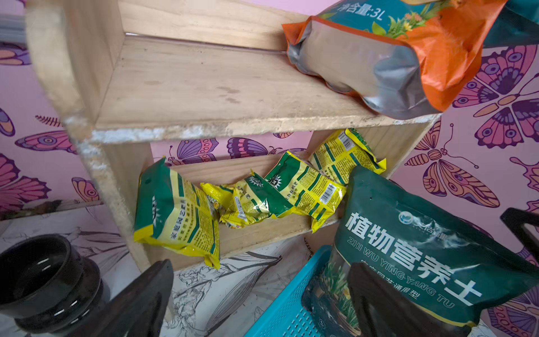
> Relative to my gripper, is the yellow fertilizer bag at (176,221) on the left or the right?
left
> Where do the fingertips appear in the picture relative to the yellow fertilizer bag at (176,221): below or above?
below
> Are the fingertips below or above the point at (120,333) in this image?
above
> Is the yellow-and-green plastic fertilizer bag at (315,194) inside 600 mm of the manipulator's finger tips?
yes
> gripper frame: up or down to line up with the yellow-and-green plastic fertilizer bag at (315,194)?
down
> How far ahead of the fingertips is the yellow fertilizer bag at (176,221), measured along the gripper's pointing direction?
100 mm
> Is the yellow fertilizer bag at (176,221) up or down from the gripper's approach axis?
down
